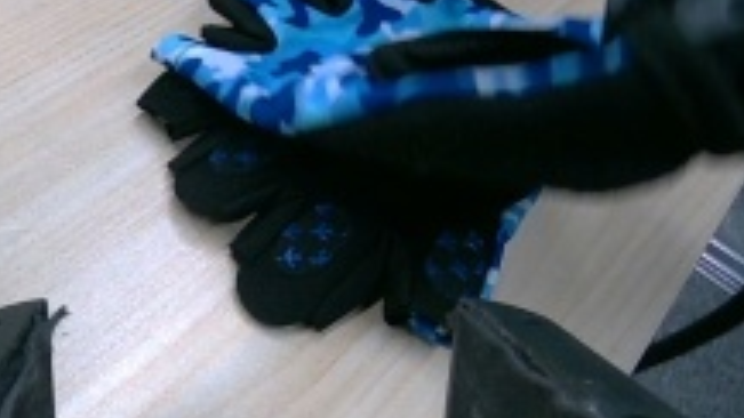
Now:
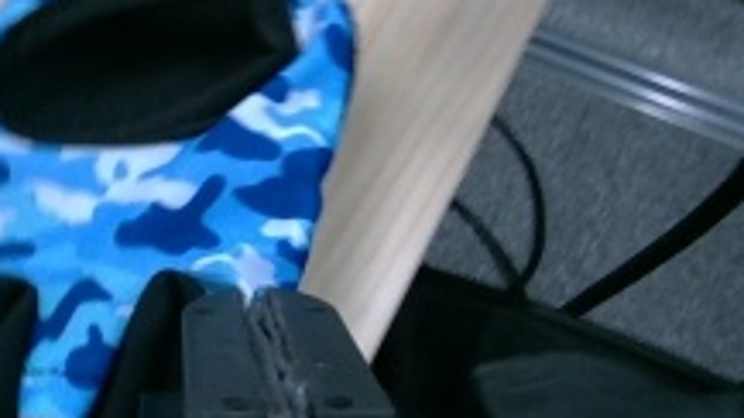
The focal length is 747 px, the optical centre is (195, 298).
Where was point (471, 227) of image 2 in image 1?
hidden
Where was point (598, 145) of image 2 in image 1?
hidden
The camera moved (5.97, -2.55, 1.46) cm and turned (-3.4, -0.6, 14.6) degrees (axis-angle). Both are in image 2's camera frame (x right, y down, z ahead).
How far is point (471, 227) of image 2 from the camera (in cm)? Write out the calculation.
Match in image 1: hidden, so can't triangulate
Depth ~ 93.9 cm
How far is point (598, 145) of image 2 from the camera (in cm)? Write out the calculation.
Match in image 1: hidden, so can't triangulate
Depth ~ 102.5 cm
